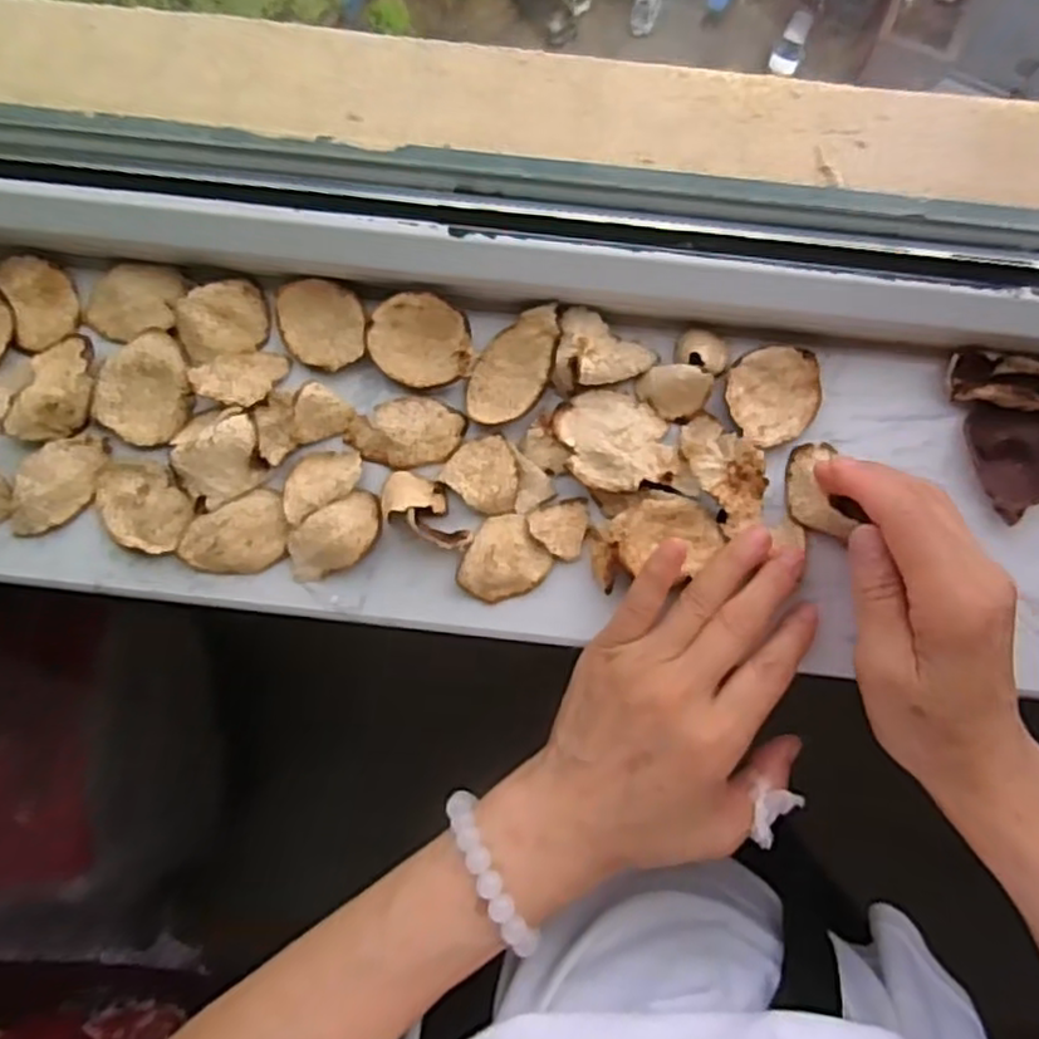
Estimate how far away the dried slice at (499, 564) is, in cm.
37.1
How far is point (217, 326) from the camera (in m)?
0.38
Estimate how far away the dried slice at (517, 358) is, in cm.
38.9
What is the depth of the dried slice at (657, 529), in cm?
36.6
